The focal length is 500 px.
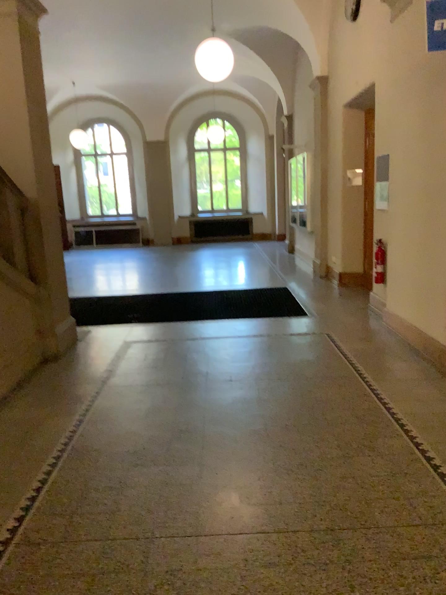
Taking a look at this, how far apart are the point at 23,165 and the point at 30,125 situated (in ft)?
1.16

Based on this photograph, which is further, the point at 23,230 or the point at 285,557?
the point at 23,230

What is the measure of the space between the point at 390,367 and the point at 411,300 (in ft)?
2.55

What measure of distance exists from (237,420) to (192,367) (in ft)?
3.67

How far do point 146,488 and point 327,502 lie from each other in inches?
35.7

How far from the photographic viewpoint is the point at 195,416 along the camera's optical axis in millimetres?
3348

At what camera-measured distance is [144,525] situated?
225 cm

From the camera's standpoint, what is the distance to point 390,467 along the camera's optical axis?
2621 millimetres

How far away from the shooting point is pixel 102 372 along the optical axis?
4.27 metres

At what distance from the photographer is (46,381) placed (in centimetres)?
412

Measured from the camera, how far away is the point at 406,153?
450 centimetres

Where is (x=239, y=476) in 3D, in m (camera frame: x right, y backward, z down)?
(0.09, -2.60, 0.97)

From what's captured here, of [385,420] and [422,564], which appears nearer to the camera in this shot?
[422,564]

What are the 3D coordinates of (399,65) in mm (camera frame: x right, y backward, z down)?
(1649, -4602, -2097)

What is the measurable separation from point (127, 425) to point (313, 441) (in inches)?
47.2

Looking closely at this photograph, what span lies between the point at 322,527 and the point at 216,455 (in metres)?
0.80

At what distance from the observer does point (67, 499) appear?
246 centimetres

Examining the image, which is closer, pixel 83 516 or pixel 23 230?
pixel 83 516

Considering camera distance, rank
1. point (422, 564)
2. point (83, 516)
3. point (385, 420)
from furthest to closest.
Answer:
point (385, 420)
point (83, 516)
point (422, 564)

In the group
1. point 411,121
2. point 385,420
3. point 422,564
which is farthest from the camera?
point 411,121

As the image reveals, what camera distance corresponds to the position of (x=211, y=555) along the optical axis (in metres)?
2.05

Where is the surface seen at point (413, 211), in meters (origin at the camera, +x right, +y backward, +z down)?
(1.70, -4.39, -0.70)

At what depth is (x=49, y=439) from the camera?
3.09m
